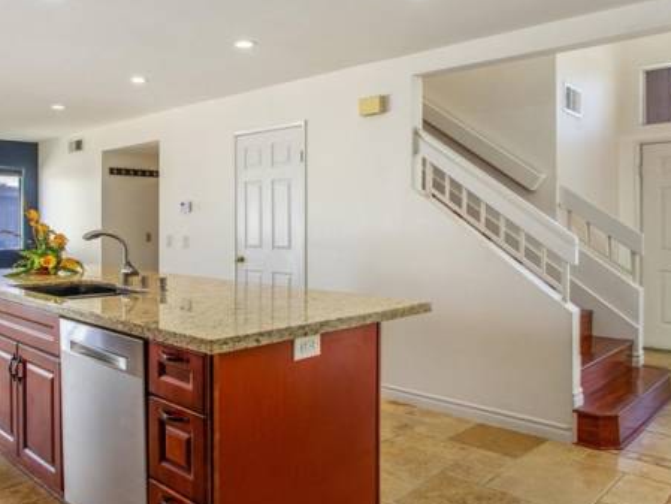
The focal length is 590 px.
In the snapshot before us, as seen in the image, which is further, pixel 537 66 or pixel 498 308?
pixel 537 66

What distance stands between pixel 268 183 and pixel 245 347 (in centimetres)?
336

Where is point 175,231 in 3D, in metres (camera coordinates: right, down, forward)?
(-1.65, -0.21, 5.86)

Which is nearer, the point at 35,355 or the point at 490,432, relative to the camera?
the point at 35,355

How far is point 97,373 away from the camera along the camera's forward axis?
2104mm

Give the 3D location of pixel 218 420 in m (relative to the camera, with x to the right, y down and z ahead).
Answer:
(-0.35, 0.51, 1.74)

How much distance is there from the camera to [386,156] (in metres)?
4.23

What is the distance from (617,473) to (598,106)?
382cm

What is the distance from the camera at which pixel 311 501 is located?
2075 millimetres

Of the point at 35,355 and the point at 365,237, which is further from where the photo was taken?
the point at 365,237

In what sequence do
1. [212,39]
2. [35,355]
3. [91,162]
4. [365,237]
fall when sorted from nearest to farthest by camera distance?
[35,355], [212,39], [365,237], [91,162]

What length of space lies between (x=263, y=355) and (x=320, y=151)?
116 inches

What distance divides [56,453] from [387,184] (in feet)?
9.02

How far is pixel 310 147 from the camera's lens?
4.66m

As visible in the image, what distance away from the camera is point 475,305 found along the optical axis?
3867mm

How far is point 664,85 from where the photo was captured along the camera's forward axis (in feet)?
20.1

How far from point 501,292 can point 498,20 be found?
5.25 ft

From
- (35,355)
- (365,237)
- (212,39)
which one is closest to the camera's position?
(35,355)

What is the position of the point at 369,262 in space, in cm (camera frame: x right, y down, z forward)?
(23, 7, 433)

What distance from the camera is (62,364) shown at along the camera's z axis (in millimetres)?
2315

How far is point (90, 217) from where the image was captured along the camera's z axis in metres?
7.01

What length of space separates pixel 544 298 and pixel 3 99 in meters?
4.91

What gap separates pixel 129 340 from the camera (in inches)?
77.2
